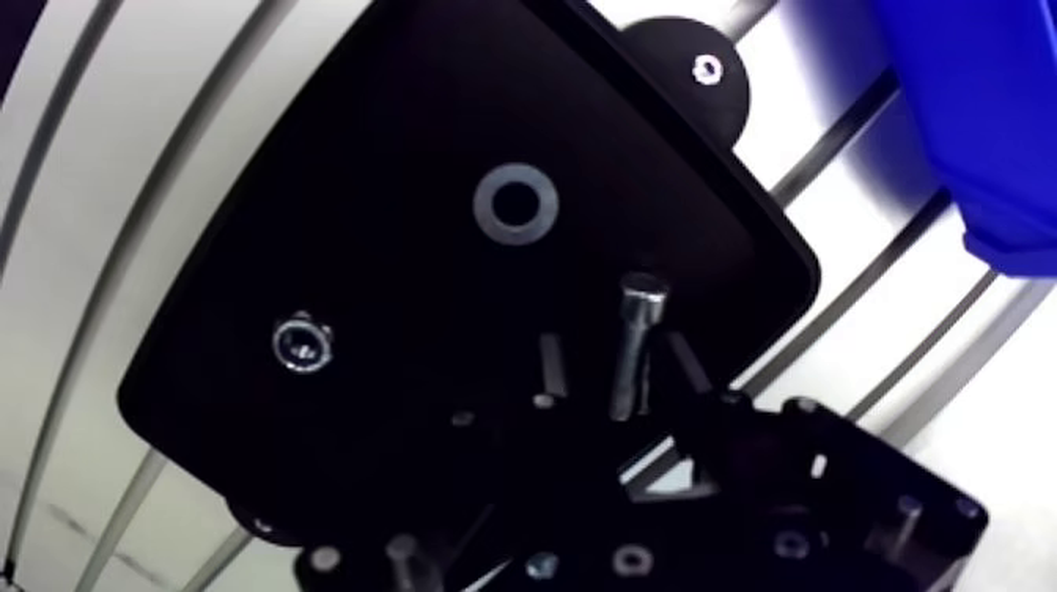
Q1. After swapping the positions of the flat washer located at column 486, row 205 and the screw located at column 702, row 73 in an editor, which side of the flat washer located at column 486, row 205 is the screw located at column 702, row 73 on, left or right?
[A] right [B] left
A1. B

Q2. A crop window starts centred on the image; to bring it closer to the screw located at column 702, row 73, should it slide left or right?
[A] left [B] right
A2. B

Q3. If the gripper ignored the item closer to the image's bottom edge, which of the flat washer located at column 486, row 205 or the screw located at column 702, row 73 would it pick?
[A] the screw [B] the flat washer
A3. A

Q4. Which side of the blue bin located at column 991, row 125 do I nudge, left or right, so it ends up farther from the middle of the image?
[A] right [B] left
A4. B

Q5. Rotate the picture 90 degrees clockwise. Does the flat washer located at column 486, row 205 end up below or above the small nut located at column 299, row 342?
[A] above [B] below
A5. B

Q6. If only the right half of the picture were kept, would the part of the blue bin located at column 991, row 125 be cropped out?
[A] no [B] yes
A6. A

